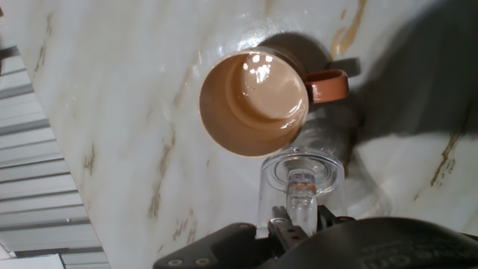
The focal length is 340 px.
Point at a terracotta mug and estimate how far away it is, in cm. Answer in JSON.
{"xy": [259, 90], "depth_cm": 33.9}
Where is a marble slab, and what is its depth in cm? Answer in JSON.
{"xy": [120, 56], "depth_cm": 36.9}
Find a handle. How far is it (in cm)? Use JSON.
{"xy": [326, 82], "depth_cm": 24.9}
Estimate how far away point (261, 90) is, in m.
0.339
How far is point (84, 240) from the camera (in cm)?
46.6
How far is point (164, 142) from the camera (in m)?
0.390
